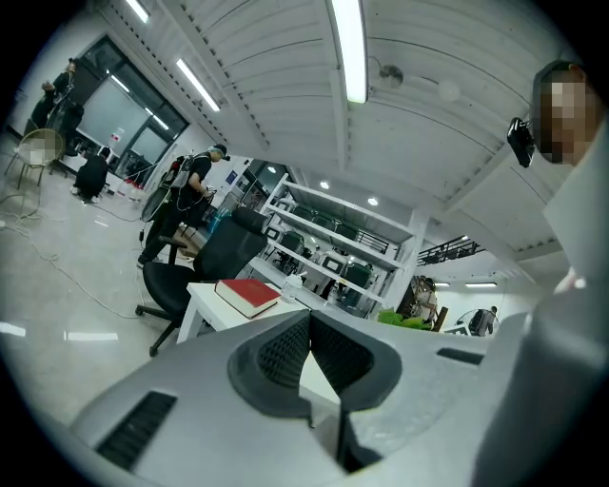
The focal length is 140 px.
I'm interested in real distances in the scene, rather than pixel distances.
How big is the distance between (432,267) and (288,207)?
244.00 inches

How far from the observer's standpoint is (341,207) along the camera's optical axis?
1.797 metres

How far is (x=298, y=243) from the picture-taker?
5.996 ft

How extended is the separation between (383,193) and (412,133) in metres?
1.060

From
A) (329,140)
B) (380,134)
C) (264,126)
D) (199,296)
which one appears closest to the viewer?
(199,296)

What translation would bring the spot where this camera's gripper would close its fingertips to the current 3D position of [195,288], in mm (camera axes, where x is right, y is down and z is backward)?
(-362, 101, -270)

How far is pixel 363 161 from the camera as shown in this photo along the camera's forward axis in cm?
210.9

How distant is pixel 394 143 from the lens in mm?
1492

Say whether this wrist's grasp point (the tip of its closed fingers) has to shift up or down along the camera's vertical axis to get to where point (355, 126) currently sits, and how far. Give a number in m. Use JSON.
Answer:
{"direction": "up", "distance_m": 1.587}

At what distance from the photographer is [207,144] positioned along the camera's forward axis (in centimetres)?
310.5

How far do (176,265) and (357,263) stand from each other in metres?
1.738

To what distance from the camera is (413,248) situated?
4.450 ft

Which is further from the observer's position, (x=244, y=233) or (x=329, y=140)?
(x=329, y=140)

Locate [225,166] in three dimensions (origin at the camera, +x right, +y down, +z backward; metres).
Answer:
(-2.559, -2.330, -3.884)

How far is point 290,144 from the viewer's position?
2564mm

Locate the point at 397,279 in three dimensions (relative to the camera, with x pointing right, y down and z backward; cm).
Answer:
(118.4, 50.4, -164.9)

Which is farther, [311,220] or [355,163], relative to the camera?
[355,163]

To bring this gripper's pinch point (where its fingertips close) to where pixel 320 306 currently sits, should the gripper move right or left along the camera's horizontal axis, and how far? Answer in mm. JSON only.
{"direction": "right", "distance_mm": 153}

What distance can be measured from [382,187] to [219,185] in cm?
452.0

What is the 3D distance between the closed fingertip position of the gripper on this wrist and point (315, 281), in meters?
3.218

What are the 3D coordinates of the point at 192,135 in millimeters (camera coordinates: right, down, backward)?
(-2948, -2738, -2632)

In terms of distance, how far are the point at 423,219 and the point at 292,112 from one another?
2.602m

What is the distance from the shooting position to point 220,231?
111.1cm

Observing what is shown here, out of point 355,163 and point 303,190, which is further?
point 355,163

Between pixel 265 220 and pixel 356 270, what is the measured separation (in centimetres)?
110.9

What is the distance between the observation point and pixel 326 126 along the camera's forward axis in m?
1.811

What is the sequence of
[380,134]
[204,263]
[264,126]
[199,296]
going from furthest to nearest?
[264,126], [380,134], [204,263], [199,296]
